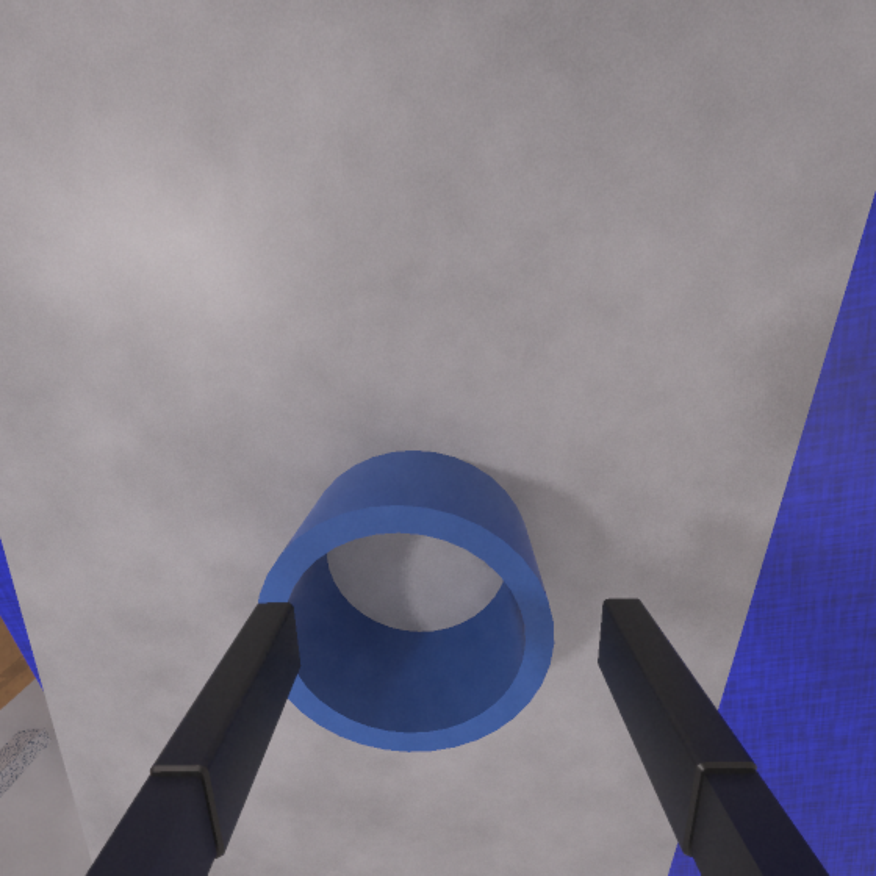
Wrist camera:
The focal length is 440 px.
Depth-wise, along the approach, the roll of tape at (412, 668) lies in front of the fingers by 0.06 metres.
Relative to the gripper, the surface at (290, 119) is on the left.
To be level with the surface at (698, 396), the gripper must still advance 0.07 metres.
In the plane at right angles to the fingers, the tool must move to align with the surface at (698, 396) by 0.09 metres right and 0.04 metres up.
To bring the fingertips to the surface at (430, 789), the gripper must move 0.01 metres left, 0.16 metres down and 0.08 metres forward.
The along-axis distance from the fingertips to the surface at (290, 119) works out to 0.07 metres.
For the TCP to aim directly at the roll of tape, the required in-plane correction is 0.01 metres left and 0.06 metres down.
